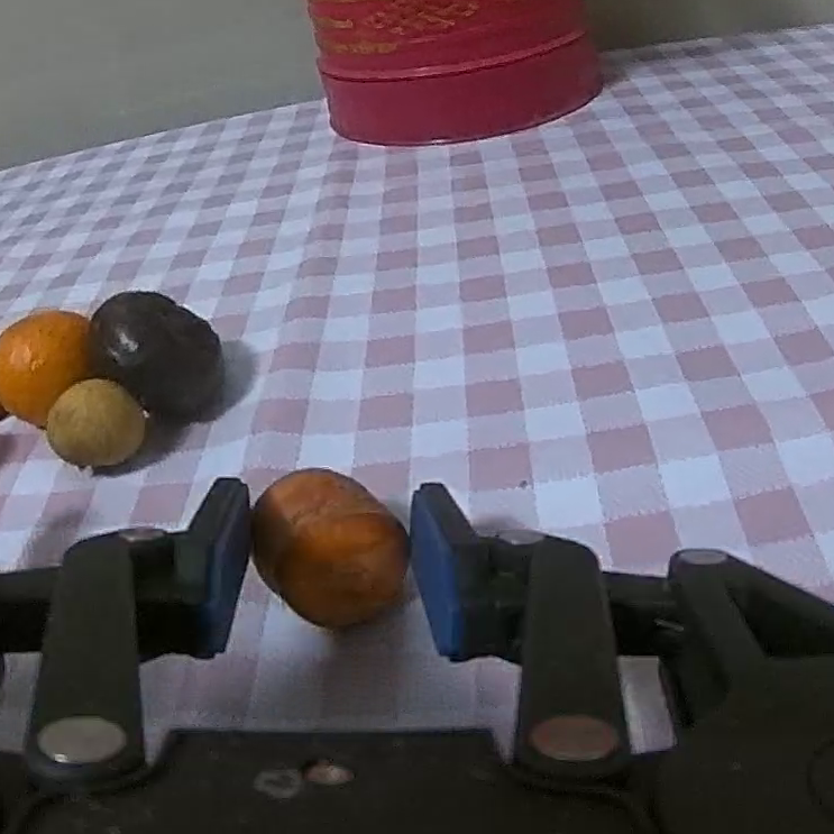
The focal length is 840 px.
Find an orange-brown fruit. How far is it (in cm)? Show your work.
Location: (331, 547)
Edge pixels: (280, 598), (377, 501)
Apparent size = sqrt((377 - 280)^2 + (598 - 501)^2) = 137 px
True size ≈ 2.3 cm
Depth = focal length * true size / apparent size = 840 * 2.3 / 137 = 14.1 cm
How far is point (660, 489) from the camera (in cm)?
17.3
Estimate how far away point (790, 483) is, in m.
0.163
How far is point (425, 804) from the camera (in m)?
0.051
